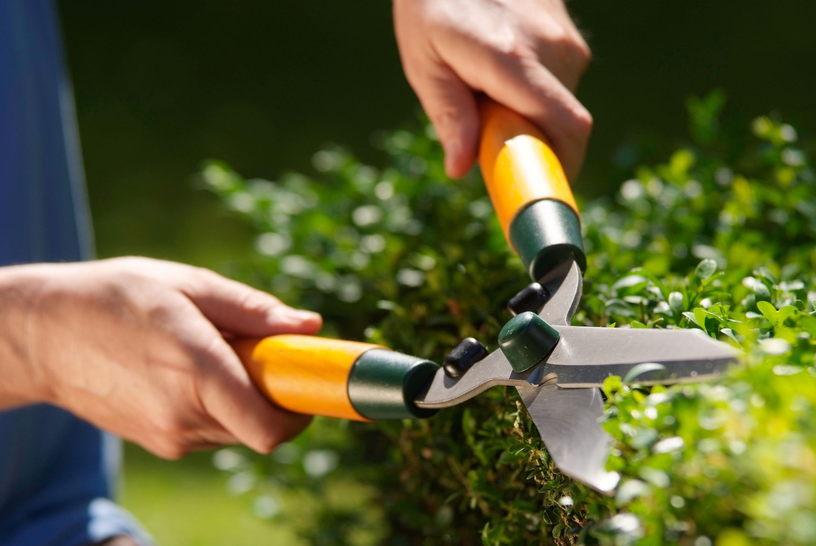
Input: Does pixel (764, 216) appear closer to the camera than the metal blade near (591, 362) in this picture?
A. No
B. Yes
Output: A.
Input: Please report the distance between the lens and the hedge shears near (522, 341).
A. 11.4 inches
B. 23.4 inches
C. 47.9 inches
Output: B.
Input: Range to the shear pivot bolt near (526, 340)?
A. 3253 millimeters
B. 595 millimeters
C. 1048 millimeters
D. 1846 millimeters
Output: B.
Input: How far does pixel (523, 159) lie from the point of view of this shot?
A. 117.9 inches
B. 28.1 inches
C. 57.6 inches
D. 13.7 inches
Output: B.
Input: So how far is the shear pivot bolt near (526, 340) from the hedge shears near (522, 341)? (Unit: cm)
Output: 0.2 centimeters
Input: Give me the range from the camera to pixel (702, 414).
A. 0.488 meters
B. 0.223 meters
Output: A.
